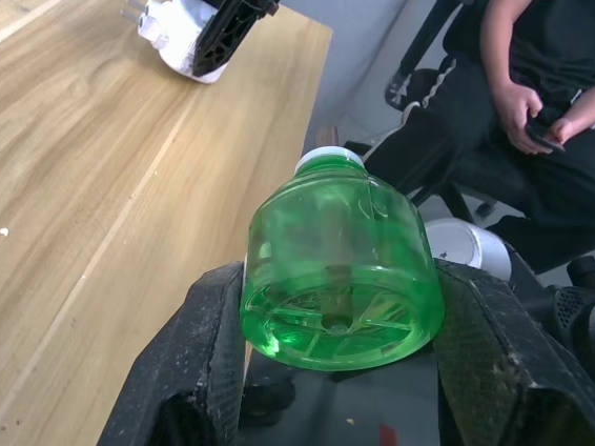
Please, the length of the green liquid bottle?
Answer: That's around 56 millimetres.
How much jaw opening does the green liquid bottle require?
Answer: Somewhere near 38 millimetres.
